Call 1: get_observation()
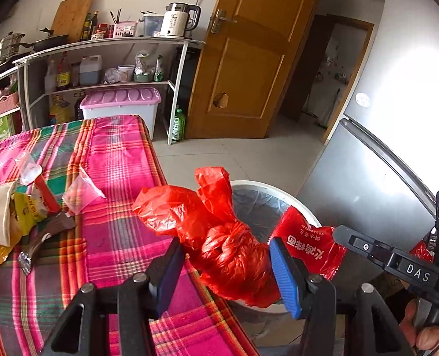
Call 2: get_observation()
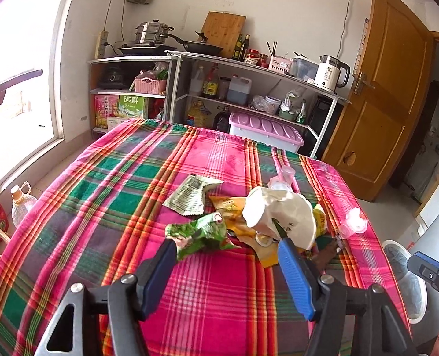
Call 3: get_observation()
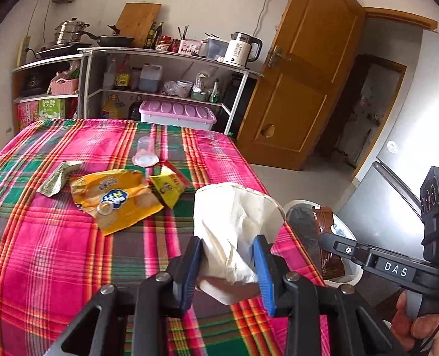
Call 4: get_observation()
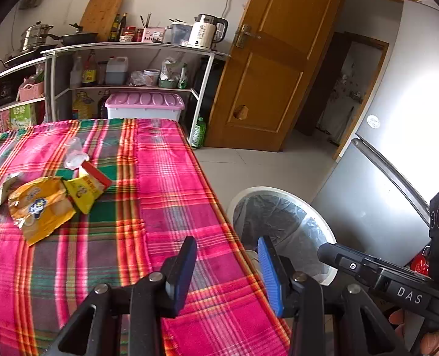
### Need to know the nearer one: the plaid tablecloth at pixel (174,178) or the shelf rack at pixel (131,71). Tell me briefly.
The nearer one is the plaid tablecloth.

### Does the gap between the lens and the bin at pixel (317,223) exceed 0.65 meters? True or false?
False.

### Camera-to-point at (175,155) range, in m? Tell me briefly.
0.33 meters from the camera.

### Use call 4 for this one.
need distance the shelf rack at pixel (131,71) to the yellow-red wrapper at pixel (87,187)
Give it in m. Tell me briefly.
I'd say 1.39 meters.

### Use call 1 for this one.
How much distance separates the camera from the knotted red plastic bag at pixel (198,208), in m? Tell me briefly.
It's 0.12 meters away.

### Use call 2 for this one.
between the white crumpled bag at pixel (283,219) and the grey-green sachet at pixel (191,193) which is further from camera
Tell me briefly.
the grey-green sachet

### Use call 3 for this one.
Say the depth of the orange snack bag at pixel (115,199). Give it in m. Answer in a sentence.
The camera is 0.20 meters from the orange snack bag at pixel (115,199).

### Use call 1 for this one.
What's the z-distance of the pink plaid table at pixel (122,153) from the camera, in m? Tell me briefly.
0.27 meters from the camera.

